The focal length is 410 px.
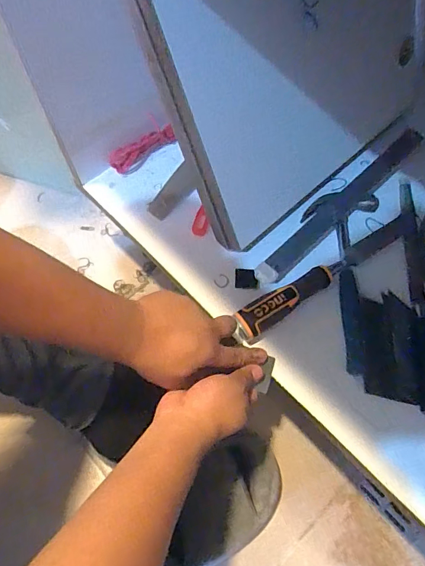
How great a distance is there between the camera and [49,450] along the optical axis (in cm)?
59.1

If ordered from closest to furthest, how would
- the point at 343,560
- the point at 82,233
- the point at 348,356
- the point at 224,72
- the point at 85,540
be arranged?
the point at 85,540 < the point at 224,72 < the point at 348,356 < the point at 343,560 < the point at 82,233

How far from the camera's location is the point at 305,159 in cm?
53.8

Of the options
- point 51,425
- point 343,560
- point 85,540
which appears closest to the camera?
point 85,540

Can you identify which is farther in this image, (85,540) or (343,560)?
(343,560)

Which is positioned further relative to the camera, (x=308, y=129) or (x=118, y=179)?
(x=118, y=179)

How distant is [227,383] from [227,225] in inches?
8.70

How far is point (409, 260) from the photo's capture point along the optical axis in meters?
0.52

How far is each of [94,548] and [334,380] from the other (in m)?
0.31

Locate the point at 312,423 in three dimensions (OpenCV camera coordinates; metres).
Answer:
(0.145, 0.203, 0.598)

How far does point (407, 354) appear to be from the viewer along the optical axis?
1.563ft

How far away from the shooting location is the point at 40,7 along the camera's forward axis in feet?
1.82

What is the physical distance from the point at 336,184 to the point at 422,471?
1.230 ft

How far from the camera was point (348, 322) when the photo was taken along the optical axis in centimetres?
49.3

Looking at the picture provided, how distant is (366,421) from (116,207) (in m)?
0.42

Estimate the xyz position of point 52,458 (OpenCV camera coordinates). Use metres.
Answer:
(-0.229, 0.251, 0.589)

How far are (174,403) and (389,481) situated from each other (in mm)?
241

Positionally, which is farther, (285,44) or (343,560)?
(343,560)

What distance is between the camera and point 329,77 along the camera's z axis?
0.52 m

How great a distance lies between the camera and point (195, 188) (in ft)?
1.86

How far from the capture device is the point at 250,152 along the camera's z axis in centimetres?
50.4

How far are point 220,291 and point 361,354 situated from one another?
0.605ft

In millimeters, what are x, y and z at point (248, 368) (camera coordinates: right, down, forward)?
(39, 94, 452)
